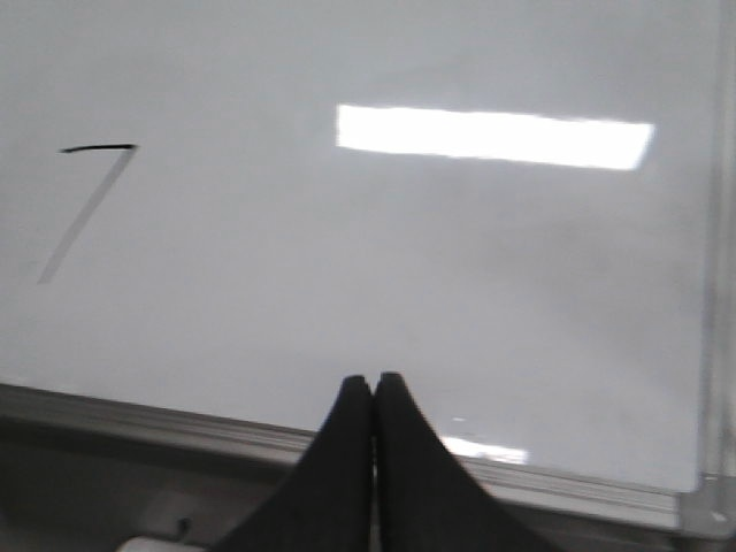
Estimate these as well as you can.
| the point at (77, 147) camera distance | 36.0 centimetres |
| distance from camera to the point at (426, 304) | 32.1 centimetres |
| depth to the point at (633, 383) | 30.4 centimetres |
